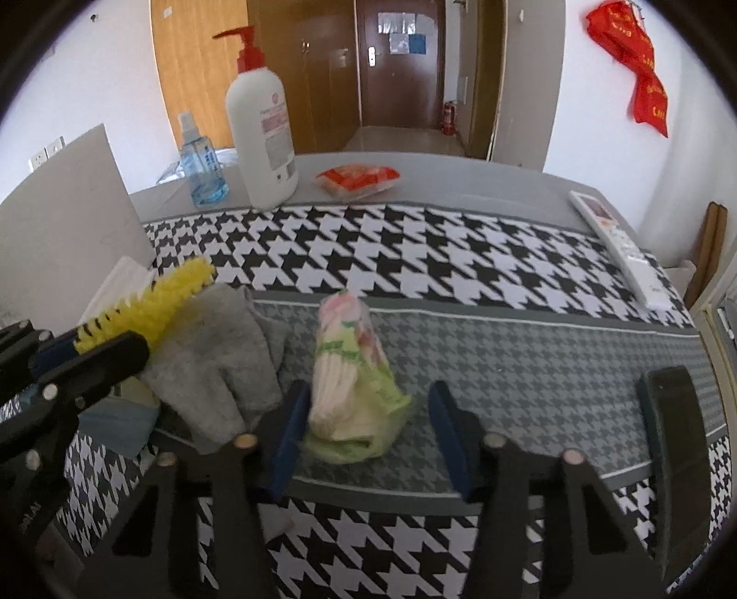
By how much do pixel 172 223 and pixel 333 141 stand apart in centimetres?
230.9

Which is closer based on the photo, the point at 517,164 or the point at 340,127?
the point at 517,164

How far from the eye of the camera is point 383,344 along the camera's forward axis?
0.158 metres

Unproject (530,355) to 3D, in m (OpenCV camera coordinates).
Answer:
(0.096, 0.025, 0.148)

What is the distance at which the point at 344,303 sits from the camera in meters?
0.128

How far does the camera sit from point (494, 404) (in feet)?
0.430

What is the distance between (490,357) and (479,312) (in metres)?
0.033

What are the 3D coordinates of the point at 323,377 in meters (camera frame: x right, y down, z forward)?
(-0.017, 0.024, 0.104)

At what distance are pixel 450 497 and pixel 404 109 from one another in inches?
149.86

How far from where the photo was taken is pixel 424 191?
27.3 centimetres

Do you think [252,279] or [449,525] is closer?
[449,525]

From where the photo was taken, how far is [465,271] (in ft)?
0.639

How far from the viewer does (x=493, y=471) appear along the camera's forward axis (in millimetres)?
63

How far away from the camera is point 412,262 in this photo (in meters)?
0.201

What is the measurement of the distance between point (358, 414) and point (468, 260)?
0.495 ft

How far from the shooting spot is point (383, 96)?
2733 mm

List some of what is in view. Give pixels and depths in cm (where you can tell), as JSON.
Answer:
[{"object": "red snack packet", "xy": [357, 180], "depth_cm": 24.8}, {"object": "blue spray bottle", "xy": [203, 161], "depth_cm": 25.5}, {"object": "grey knitted glove", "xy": [217, 355], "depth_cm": 11.9}, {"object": "white board", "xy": [69, 208]}, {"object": "sponge", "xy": [157, 300], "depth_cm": 8.8}, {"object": "dark phone", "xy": [682, 443]}]

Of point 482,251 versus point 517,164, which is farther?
point 517,164
